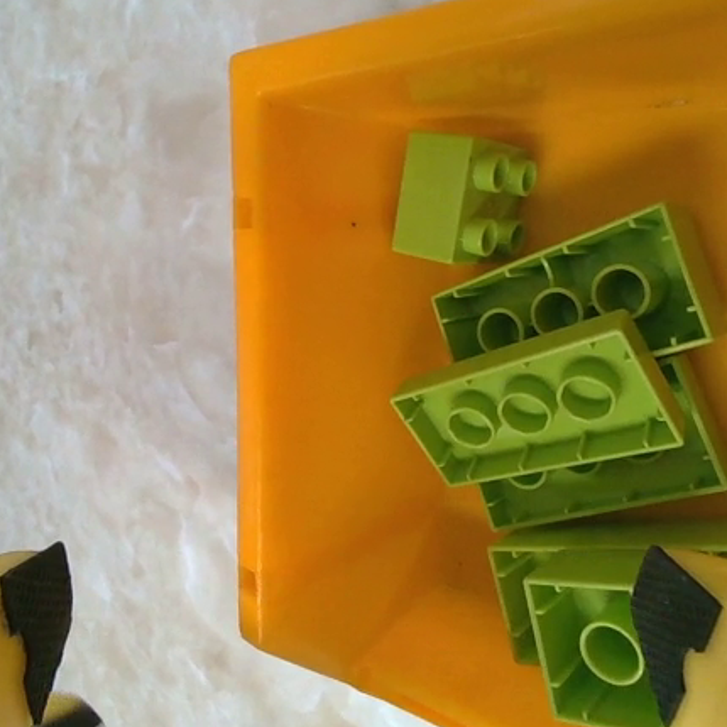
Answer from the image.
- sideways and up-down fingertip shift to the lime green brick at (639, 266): right 2.6 in, up 0.8 in
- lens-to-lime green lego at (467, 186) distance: 6.4 in
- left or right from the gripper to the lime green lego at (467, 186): right
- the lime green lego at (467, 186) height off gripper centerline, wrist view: up 1.3 in
